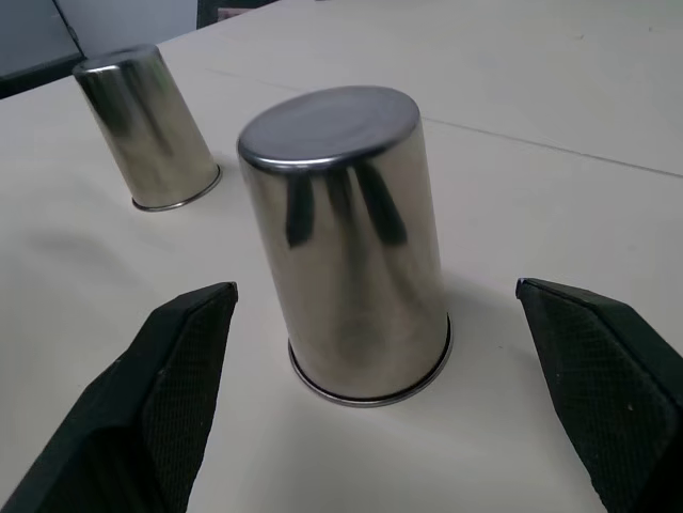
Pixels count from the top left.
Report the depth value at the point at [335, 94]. Close to 121 mm.
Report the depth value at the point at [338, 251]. Close to 104 mm.
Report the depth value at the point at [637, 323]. Close to 70 mm.
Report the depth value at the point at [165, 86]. Close to 231 mm.
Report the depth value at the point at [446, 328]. Close to 143 mm.
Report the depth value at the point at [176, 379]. Close to 66 mm.
